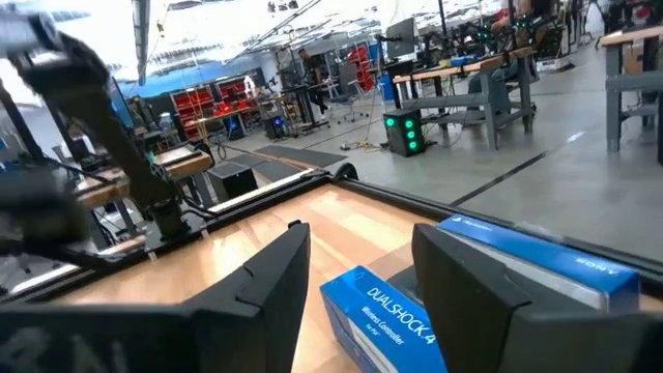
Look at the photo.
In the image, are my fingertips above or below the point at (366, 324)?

Above

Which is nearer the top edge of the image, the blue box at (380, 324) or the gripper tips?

The gripper tips

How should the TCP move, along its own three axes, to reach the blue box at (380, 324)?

Right by 2.8 centimeters, down by 13.5 centimeters, forward by 10.6 centimeters

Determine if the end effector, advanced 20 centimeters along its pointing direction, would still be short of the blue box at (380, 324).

No

